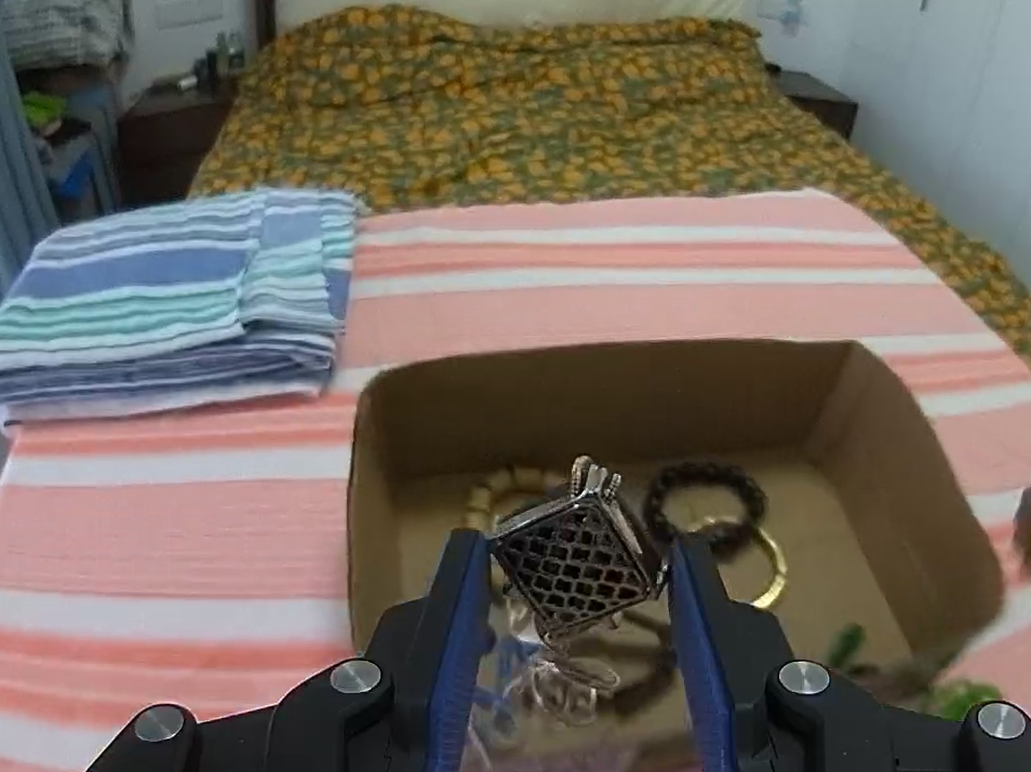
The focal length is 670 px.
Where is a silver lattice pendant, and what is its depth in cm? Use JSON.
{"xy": [577, 560], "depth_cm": 12.2}
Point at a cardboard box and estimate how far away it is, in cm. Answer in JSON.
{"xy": [871, 522], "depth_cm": 37.4}
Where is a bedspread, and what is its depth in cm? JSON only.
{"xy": [403, 107], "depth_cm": 172.0}
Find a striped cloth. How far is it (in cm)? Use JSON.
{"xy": [169, 555], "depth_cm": 32.4}
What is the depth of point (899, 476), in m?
0.356
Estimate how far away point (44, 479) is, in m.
0.344
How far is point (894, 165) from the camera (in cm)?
240.6
